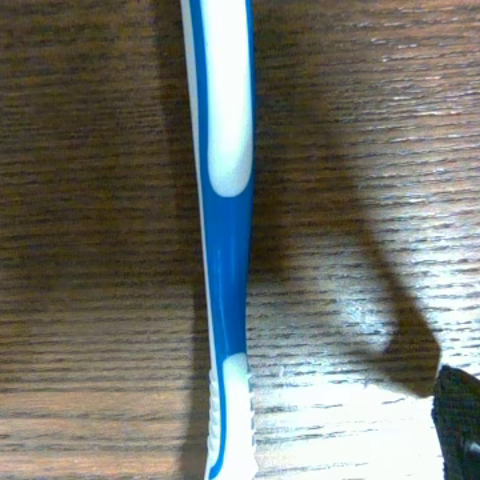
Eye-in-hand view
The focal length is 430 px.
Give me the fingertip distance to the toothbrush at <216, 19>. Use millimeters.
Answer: 74 mm
